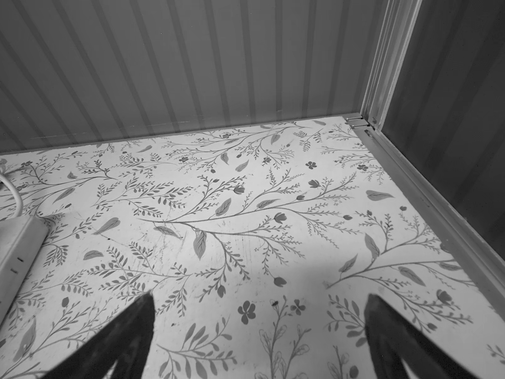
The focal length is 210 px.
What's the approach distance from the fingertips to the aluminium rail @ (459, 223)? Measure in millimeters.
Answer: 165
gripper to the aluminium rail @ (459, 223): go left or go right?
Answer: right
